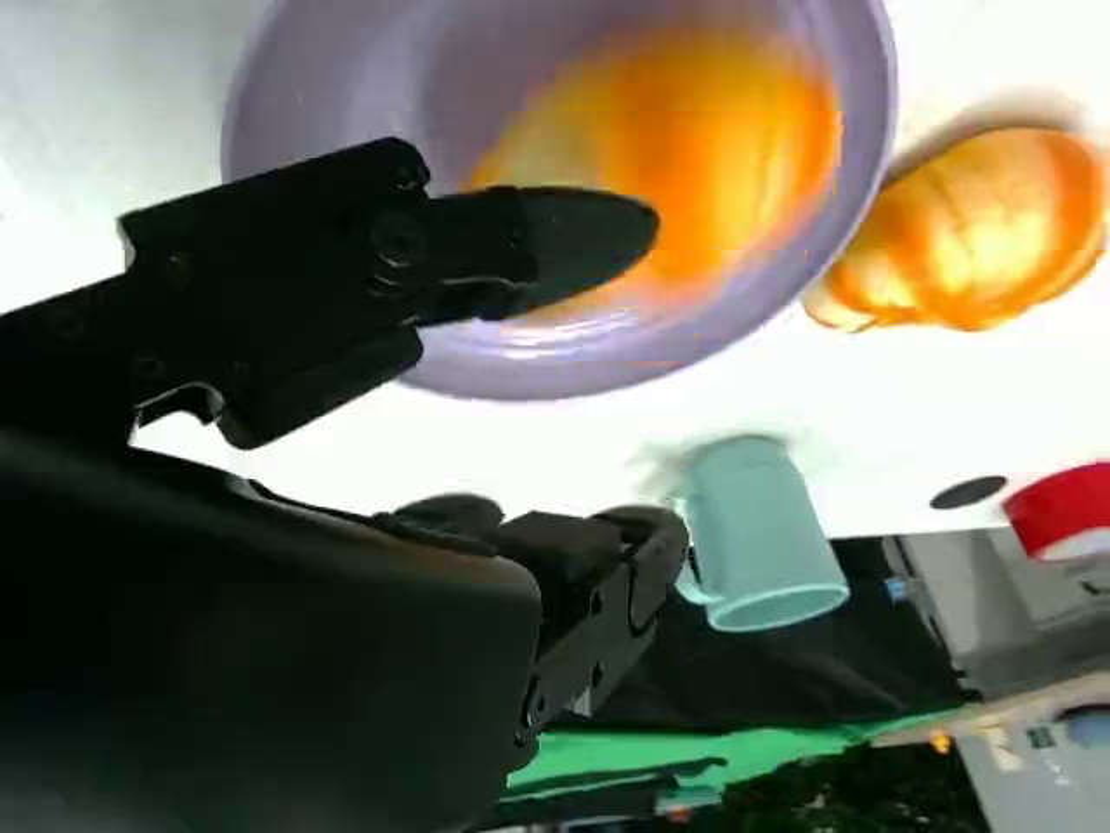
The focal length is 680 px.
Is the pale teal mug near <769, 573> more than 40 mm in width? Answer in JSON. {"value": true}
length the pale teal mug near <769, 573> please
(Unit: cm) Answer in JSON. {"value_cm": 11.3}
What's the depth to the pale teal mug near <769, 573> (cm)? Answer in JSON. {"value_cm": 36.0}
